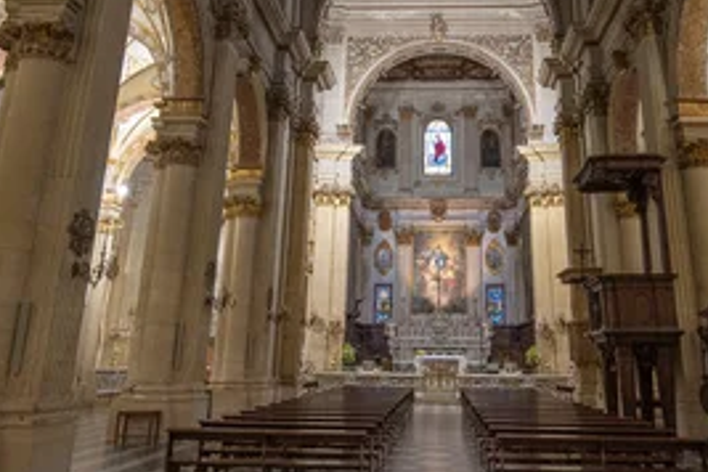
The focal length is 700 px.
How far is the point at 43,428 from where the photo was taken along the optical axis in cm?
671

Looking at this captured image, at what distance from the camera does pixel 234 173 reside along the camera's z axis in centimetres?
1430

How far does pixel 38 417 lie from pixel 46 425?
121 mm

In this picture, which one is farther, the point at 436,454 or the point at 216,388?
the point at 216,388

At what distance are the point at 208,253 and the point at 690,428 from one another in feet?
23.5

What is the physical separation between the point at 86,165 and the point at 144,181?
57.4 feet

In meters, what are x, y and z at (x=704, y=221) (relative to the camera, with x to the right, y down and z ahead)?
(4.82, -0.22, 9.42)

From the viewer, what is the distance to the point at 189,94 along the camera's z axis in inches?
428

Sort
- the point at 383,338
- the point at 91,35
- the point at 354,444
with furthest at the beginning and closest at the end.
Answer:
the point at 383,338, the point at 91,35, the point at 354,444

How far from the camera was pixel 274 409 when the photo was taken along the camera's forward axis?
30.4ft

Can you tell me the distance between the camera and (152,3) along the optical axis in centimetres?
1198

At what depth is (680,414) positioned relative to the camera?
379 inches

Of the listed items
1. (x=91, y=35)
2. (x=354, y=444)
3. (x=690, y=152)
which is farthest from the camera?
(x=690, y=152)

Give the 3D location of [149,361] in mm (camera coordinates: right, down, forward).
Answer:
(-2806, 1670, 10482)

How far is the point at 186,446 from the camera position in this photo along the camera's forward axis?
1003 cm

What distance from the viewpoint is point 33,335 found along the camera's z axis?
6.72m

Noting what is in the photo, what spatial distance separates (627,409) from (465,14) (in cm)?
1616

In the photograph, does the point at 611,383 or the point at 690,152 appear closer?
the point at 690,152

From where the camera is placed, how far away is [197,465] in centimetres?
640

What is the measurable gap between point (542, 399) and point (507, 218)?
18963 mm

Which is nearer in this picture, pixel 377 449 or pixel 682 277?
pixel 377 449

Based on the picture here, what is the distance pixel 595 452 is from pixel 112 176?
17.6m

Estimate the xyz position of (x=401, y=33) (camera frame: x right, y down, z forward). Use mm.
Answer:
(1687, -7046, 23483)
